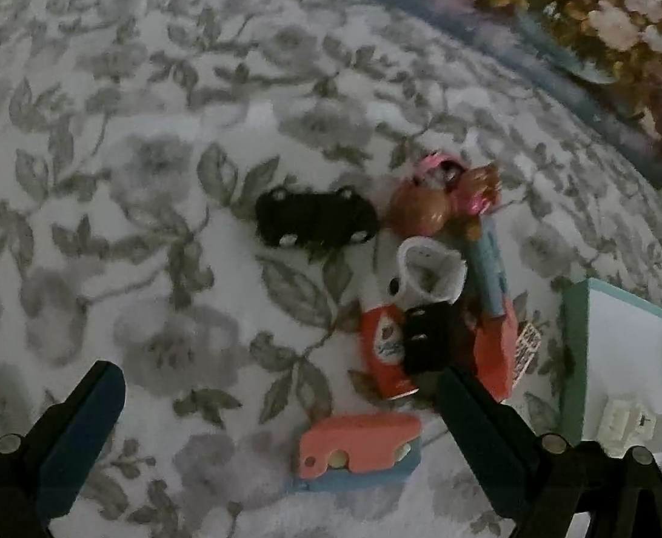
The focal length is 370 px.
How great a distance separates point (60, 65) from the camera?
0.790ft

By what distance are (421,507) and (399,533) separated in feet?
0.07

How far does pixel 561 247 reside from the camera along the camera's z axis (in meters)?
0.30

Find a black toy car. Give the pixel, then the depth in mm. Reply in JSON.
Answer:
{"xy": [314, 219], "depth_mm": 215}

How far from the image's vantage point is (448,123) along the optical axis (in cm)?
31.2

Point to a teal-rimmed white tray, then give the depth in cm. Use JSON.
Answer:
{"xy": [574, 358], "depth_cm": 24.4}

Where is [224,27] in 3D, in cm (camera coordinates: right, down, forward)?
(-9.7, -23.8, 29.9)

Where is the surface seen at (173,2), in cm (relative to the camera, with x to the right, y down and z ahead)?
(-16.2, -29.4, 30.4)

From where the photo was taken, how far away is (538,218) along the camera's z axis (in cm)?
30.0

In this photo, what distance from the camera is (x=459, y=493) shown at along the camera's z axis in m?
0.20

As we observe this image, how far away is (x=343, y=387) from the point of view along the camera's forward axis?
0.687ft

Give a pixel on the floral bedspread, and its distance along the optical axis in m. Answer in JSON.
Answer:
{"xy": [98, 206], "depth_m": 0.208}

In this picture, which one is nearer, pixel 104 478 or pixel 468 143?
pixel 104 478

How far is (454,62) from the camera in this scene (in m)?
0.36

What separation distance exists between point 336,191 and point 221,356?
0.14 meters

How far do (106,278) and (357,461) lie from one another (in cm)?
17.8

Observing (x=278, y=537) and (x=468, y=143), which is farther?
(x=468, y=143)

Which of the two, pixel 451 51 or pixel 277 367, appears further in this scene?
pixel 451 51

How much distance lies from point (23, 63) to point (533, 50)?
0.58 meters

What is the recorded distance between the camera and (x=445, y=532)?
0.19 metres
